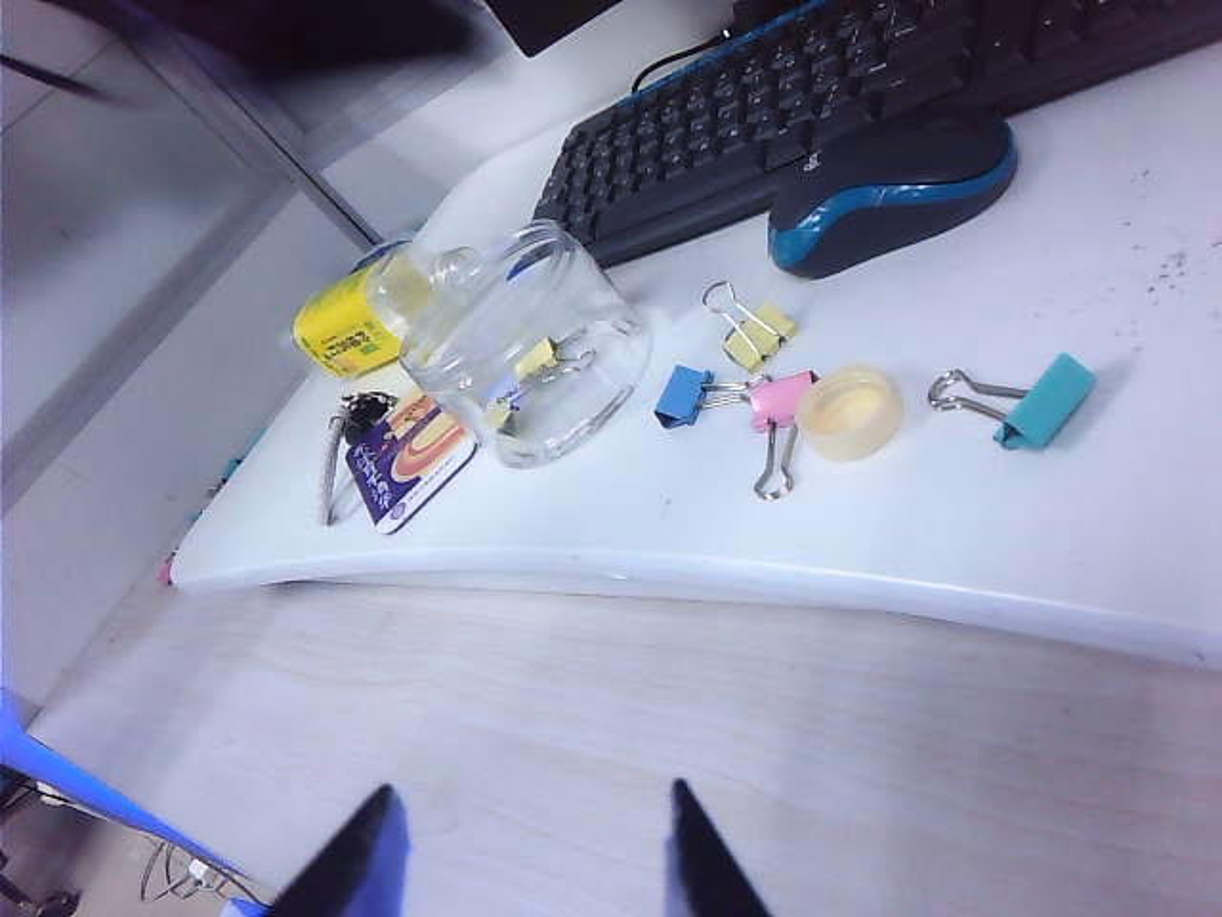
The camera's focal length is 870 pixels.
In the wrist camera image, does the blue clip at (1045,405) need to be moved right or left to be at the pink clip at (774,400)?
Left
How must the blue computer mouse at (888,186) translate in the camera frame (left/right, up/down, forward/back) to arrive where the pink clip at (774,400) is? Roughly is fine.
0.04 m left, 0.08 m down and 0.01 m back
Quick check: is the blue computer mouse too wide for fingers that open to 0.093 m? Answer yes or no.
No
Which vertical direction in the frame gets the blue clip at (1045,405) over to the blue computer mouse?
Up
